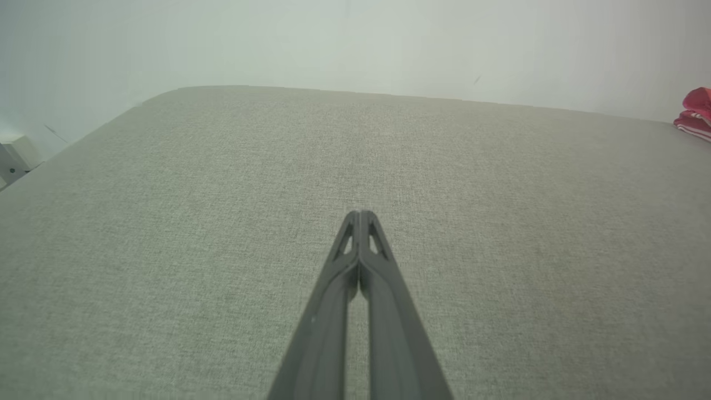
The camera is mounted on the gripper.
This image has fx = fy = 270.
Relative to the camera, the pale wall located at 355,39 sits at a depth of 52.7 centimeters.
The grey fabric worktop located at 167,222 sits 20.4 centimeters from the camera.
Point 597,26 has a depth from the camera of 49.6 centimeters.
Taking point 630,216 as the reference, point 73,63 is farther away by 33.0 centimeters.
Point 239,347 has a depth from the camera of 15.1 centimeters.
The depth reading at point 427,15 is 50.0 centimeters.
